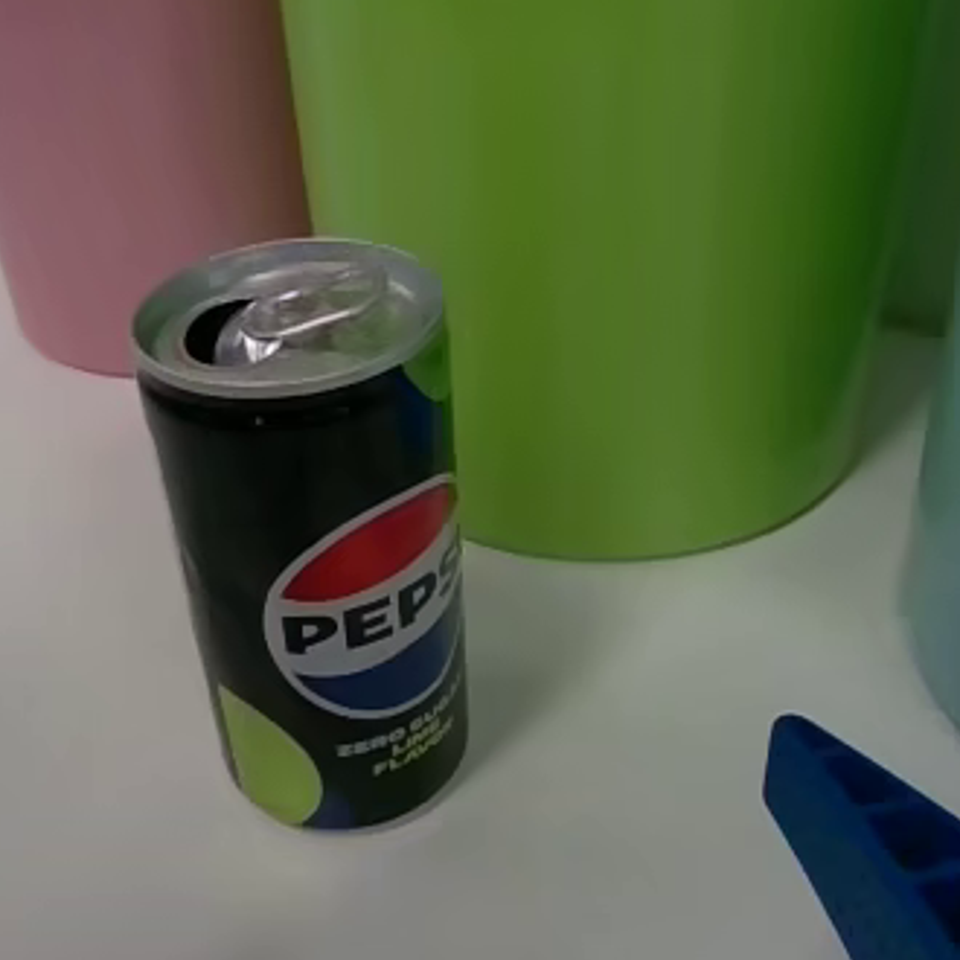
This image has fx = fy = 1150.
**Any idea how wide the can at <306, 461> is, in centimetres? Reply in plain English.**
To fit around the can at <306, 461>, the fingers should spread 4.6 cm.

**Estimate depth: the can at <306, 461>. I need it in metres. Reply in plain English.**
In camera coordinates, the can at <306, 461> has a depth of 0.172 m.

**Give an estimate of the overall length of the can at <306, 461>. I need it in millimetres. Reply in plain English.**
Measured end to end, the can at <306, 461> is approximately 111 mm.

